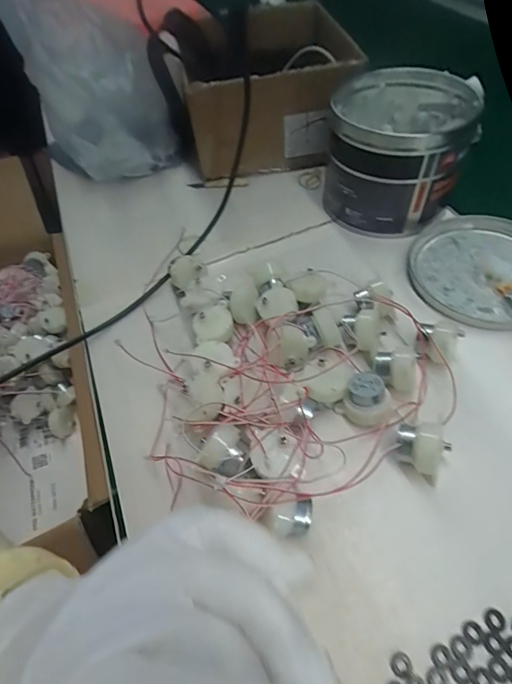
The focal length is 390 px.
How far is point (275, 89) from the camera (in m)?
0.440
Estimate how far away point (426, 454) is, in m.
0.239
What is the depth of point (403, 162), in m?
0.342
